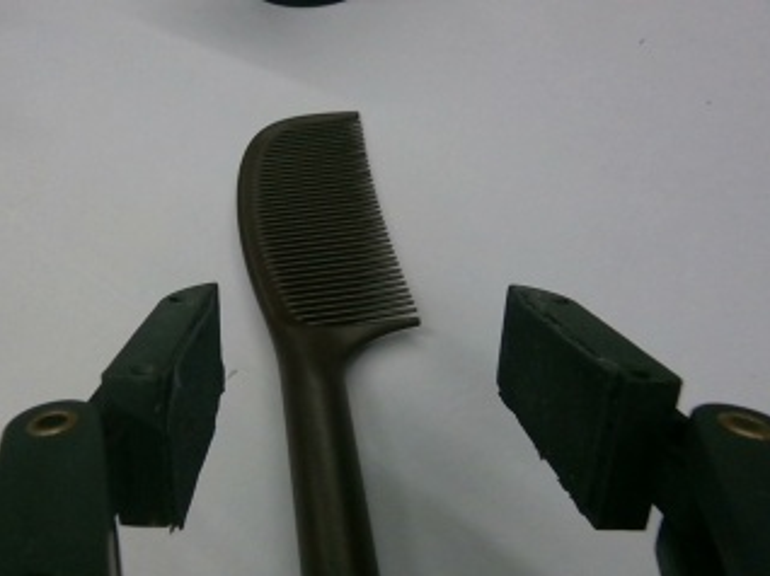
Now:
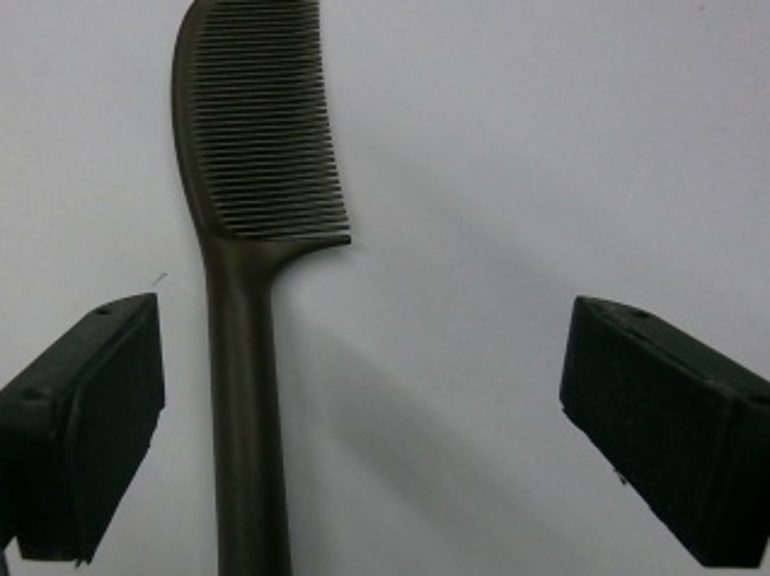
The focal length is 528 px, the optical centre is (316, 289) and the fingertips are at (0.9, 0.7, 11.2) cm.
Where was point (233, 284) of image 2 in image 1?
[306, 367]
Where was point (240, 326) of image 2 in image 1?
[316, 410]
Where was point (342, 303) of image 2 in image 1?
[418, 385]
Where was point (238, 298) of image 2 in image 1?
[312, 381]
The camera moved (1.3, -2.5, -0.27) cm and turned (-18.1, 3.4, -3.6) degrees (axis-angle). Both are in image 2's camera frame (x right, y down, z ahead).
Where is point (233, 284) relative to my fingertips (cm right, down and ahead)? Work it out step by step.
Same point in image 1: (306, 367)
Lens distortion: small
Corrected for the turn = (306, 367) rotated by (18.1, -3.4, 3.6) degrees = (275, 197)
Disparity in y = 197 - 284 = -87 px
Pixels from centre = 197 - 289 = -92 px
Depth = (focal length * move down - pixels from centre * move ahead) / disparity = (528 * (-2.5) - (-92) * (-0.27)) / (-87) = (-1320 - 24.84) / (-87) = -1344.84 / (-87) = 15.5 cm
Right of the camera = (x - centre x) * depth / focal length = (233 - 316) * 15.5 / 528 = -2.4 cm
Down from the camera = (y - centre y) * depth / focal length = (284 - 289) * 15.5 / 528 = -0.1 cm
Offset = (right, down, depth) - fingertips = (-2.4, -0.1, 15.5) - (0.9, 0.7, 11.2) = (-3.3, -0.8, 4.3) cm
Between the fingers? no
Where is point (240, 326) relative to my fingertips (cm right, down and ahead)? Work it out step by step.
Same point in image 1: (316, 410)
Lens distortion: small
Corrected for the turn = (316, 410) rotated by (18.1, -3.4, 3.6) degrees = (282, 240)
Disparity in y = 240 - 326 = -86 px
Pixels from centre = 240 - 289 = -49 px
Depth = (focal length * move down - pixels from centre * move ahead) / disparity = (528 * (-2.5) - (-49) * (-0.27)) / (-86) = (-1320 - 13.23) / (-86) = -1333.23 / (-86) = 15.5 cm
Right of the camera = (x - centre x) * depth / focal length = (240 - 316) * 15.5 / 528 = -2.2 cm
Down from the camera = (y - centre y) * depth / focal length = (326 - 289) * 15.5 / 528 = 1.1 cm
Offset = (right, down, depth) - fingertips = (-2.2, 1.1, 15.5) - (0.9, 0.7, 11.2) = (-3.1, 0.4, 4.3) cm
Between the fingers? no
